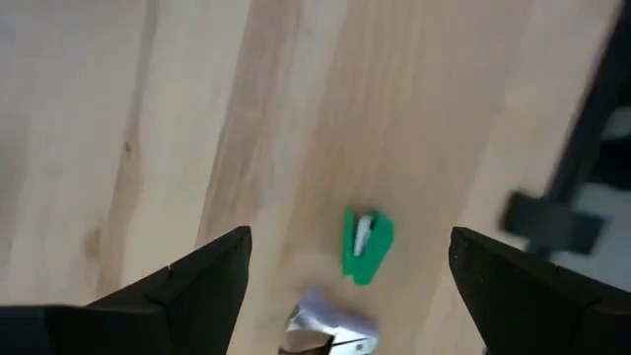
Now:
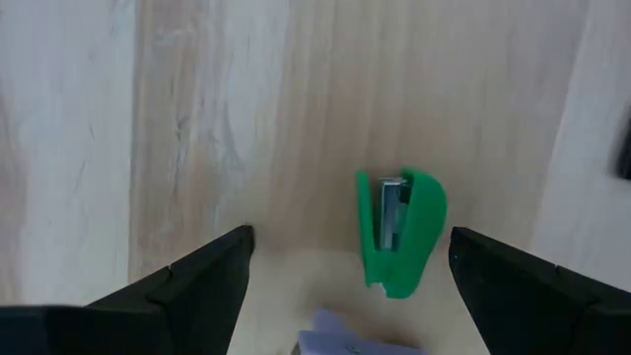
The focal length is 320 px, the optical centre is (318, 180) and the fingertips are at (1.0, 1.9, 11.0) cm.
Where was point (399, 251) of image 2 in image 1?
[365, 257]
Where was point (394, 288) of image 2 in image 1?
[359, 278]
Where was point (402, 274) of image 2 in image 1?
[365, 270]
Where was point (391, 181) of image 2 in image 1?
[366, 216]
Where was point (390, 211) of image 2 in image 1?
[363, 232]
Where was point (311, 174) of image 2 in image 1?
[319, 202]
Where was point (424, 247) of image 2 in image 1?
[379, 255]
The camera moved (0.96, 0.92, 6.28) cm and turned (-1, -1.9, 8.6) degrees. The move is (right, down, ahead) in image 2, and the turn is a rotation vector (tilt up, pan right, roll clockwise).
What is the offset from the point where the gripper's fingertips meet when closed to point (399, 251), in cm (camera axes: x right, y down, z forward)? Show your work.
Match in image 1: (365, 257)
Lens distortion: small
With the camera's turn undone = (365, 257) rotated by (1, 1.9, -8.6) degrees = (386, 243)
Disparity in x = 386 - 399 = -13 px
Pixels from centre = 386 - 318 = 68 px
Depth = (focal length · move right - pixels from centre · move ahead) / disparity = (320 · 0.96 - 68 · 6.28) / (-13) = (307.2 - 427.04) / (-13) = -119.84 / (-13) = 9.2 cm
Right of the camera = (x - centre x) · depth / focal length = (399 - 318) · 9.2 / 320 = 2.3 cm
Down from the camera = (y - centre y) · depth / focal length = (251 - 180) · 9.2 / 320 = 2.0 cm
From the fingertips = (right, down, depth) - fingertips = (2.3, 2.0, 9.2) - (1.0, 1.9, 11.0) = (1.3, 0.1, -1.8) cm
Between the fingers? yes
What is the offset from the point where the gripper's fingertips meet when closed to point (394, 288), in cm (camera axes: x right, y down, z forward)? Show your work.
Match in image 1: (359, 278)
Lens distortion: small
With the camera's turn undone = (359, 278) rotated by (1, 1.9, -8.6) degrees = (383, 264)
Disparity in y = 264 - 288 = -24 px
Pixels from centre = 264 - 180 = 84 px
Depth = (focal length · move down - pixels from centre · move ahead) / disparity = (320 · 0.92 - 84 · 6.28) / (-24) = (294.4 - 527.52) / (-24) = -233.12 / (-24) = 9.7 cm
Right of the camera = (x - centre x) · depth / focal length = (394 - 318) · 9.7 / 320 = 2.3 cm
Down from the camera = (y - centre y) · depth / focal length = (288 - 180) · 9.7 / 320 = 3.3 cm
From the fingertips = (right, down, depth) - fingertips = (2.3, 3.3, 9.7) - (1.0, 1.9, 11.0) = (1.3, 1.4, -1.3) cm
Between the fingers? yes
